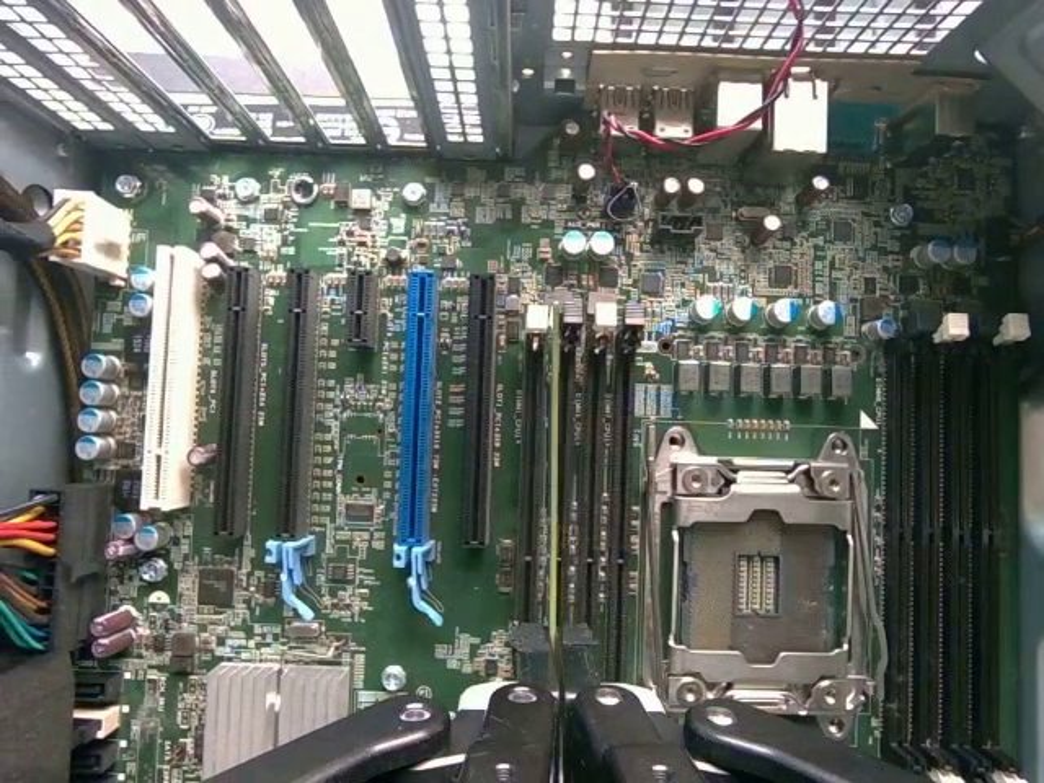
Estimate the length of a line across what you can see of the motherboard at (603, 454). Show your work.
Actual size ≈ 31.9 cm
Edges: (86, 465), (1012, 447)
Apparent size = √((1012 - 86)² + (465 - 447)²) = 926 px
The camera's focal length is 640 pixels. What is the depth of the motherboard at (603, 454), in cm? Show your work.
Depth = focal length × actual size / apparent size = 640 × 31.9 / 926 = 22.0 cm
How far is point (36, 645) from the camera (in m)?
0.190
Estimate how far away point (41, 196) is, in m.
0.208
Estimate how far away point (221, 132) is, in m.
0.214
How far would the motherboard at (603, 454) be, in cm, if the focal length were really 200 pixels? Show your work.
Depth = focal length × actual size / apparent size = 200 × 31.9 / 926 = 6.9 cm
